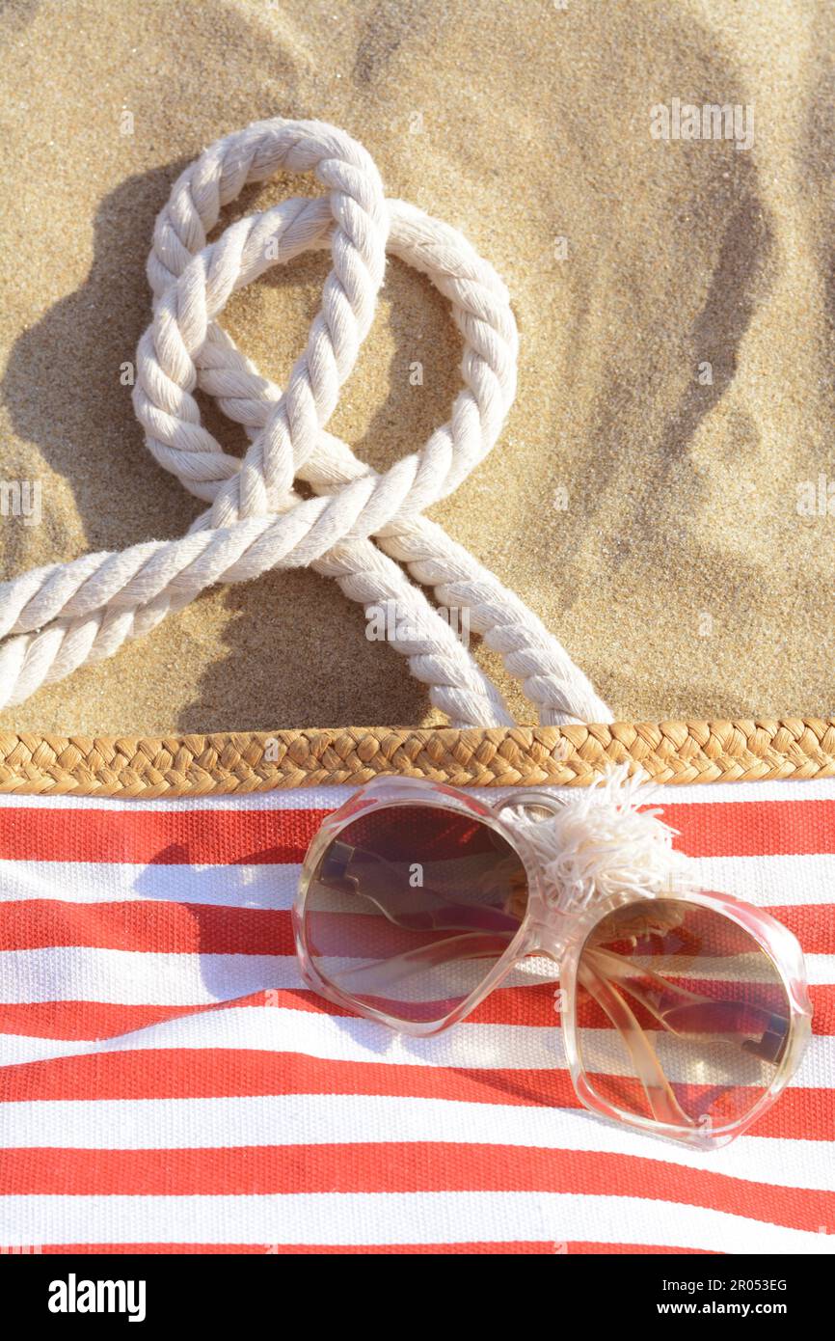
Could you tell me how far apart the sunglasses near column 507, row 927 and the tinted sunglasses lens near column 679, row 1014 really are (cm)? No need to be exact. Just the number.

5

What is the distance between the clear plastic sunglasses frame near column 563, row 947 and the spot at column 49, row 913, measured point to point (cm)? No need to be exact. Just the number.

14

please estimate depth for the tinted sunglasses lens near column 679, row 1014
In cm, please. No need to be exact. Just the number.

44

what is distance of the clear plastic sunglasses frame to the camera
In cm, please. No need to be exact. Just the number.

44

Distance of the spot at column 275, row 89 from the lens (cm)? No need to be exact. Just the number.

52

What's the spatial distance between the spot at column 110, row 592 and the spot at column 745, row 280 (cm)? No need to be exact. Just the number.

22

